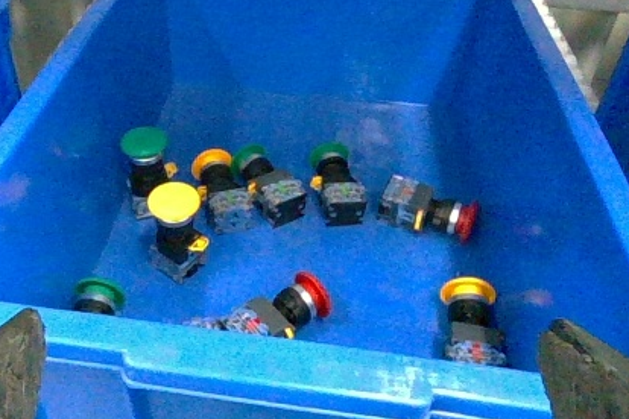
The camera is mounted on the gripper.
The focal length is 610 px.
If a pointer landed on the red cap seen at (309,281) when it was meant for the yellow button seen at (173,202), which direction would correct it, right or left?
left
Pushing a blind up over this picture from the bottom, which disappears first: the yellow button seen at (173,202) or the red cap seen at (309,281)?
the red cap
After a horizontal flip of this frame, like a selfie preview, where would the yellow button seen at (173,202) appear: left or right?
right
If the gripper needs to reach the red cap seen at (309,281), does it go left or right from the camera's viewpoint?
right
If the photo were flipped upside down, which of the yellow button seen at (173,202) or the red cap seen at (309,281) would end up nearer the bottom edge?
the yellow button
